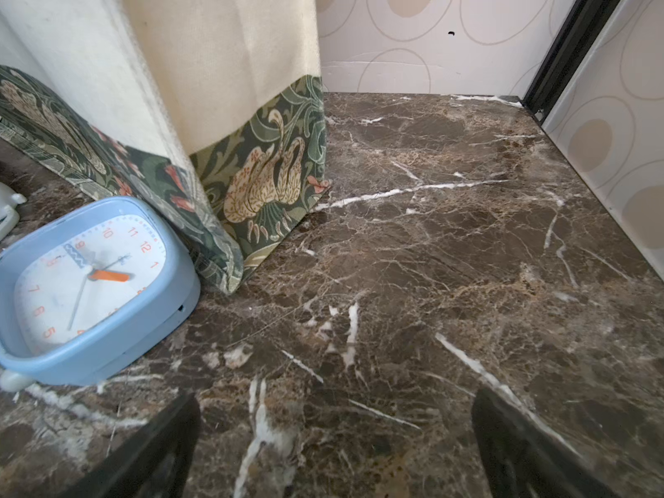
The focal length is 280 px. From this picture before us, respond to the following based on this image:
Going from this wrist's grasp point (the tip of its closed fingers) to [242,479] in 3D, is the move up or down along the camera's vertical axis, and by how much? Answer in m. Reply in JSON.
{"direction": "down", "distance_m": 0.054}

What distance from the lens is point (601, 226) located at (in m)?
0.234

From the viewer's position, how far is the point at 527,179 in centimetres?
26.8

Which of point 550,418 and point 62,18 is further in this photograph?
point 550,418

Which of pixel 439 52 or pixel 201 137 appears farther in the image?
pixel 439 52

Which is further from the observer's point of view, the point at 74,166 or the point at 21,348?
the point at 74,166

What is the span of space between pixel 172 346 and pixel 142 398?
0.028 metres

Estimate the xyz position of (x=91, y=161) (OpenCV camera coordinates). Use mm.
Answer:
(-195, -67, 228)

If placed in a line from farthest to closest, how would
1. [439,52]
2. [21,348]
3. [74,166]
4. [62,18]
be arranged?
[439,52] → [74,166] → [21,348] → [62,18]

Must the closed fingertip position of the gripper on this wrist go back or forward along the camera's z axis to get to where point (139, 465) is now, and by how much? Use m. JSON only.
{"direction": "back", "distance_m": 0.026}

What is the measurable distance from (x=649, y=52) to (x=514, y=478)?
0.415m

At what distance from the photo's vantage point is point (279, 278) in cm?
19.8

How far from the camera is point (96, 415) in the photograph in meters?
0.149

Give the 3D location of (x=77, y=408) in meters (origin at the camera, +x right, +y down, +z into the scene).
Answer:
(-0.135, 0.079, 0.150)

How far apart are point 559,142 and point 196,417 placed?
503mm

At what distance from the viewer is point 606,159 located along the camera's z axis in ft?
1.048

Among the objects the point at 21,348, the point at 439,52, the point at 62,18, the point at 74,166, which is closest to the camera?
the point at 62,18

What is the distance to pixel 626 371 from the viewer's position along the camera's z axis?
6.56 inches

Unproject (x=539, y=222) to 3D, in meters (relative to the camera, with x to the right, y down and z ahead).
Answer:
(0.177, -0.021, 0.235)

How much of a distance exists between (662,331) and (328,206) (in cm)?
24.3

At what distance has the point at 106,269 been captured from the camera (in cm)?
16.2

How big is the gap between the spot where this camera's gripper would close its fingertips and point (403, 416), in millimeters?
76

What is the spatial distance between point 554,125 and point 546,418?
1.317ft

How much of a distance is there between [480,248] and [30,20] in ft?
0.874

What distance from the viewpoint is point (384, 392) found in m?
0.158

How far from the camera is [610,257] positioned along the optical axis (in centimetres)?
21.5

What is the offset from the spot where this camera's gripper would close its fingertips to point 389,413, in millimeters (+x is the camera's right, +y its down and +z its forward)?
(30, 34, 57)
